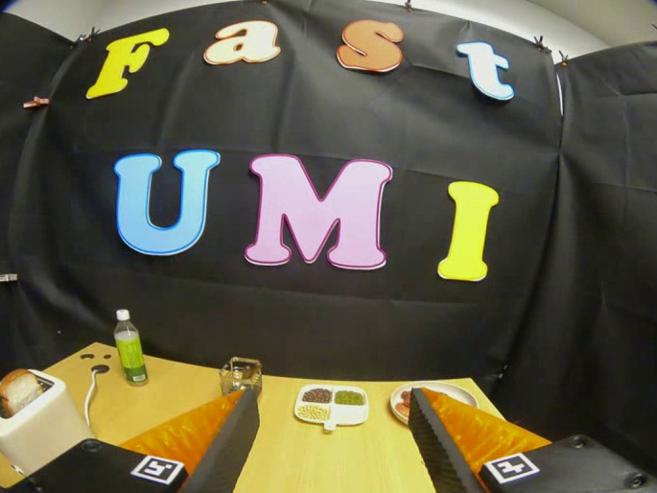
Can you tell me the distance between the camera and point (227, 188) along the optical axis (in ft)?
2.491

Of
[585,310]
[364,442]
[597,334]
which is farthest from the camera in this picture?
[585,310]

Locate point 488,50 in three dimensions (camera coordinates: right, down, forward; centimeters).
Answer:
(54.2, -80.2, 77.7)

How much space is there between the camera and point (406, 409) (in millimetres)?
554

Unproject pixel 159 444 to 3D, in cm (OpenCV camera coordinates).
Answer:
(-6.2, 8.0, 7.9)

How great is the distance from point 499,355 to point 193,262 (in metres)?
0.990

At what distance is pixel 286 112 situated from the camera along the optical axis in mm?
757

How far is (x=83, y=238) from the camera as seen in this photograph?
2.457ft

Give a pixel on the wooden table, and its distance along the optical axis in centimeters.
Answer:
(293, 483), 33.9 centimeters

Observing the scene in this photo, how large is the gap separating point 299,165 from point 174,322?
0.589 metres

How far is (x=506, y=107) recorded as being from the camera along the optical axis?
80.3cm

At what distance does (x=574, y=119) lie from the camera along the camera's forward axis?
79.6 cm

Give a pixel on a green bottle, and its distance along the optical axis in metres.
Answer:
[130, 347], 0.570 metres

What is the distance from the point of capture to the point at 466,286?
0.823 meters

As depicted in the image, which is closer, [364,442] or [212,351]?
[364,442]

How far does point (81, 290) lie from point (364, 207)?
2.993 ft

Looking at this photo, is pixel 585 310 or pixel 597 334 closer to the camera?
pixel 597 334

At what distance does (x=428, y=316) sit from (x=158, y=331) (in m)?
0.763

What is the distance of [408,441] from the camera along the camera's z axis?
1.502 feet

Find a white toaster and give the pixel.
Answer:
[30,431]

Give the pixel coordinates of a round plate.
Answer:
[435, 386]

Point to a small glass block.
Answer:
[241, 375]
